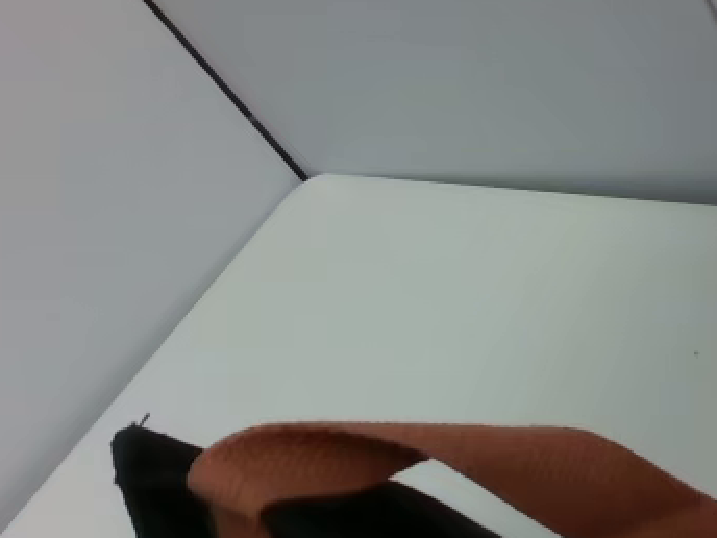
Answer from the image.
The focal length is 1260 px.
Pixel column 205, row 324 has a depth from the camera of 31.5 in.
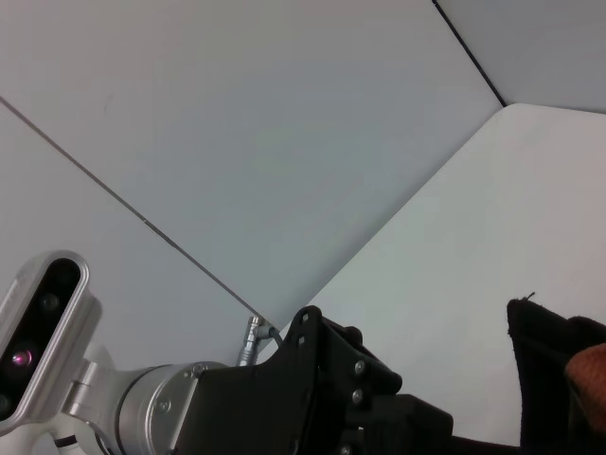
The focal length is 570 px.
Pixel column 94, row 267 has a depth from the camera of 24.0 in.
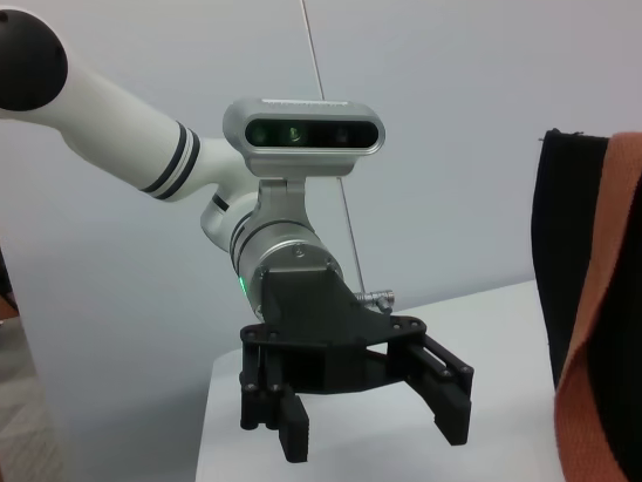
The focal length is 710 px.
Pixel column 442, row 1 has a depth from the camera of 30.6 in.
